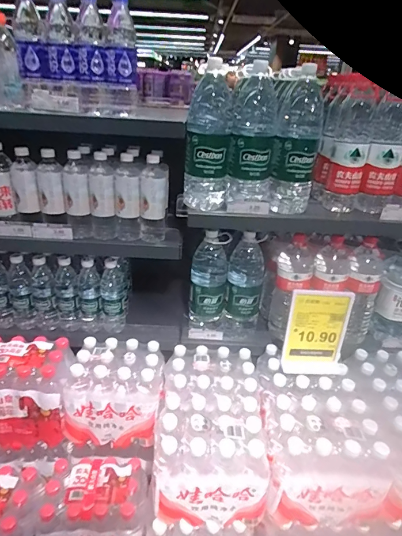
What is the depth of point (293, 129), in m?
0.81
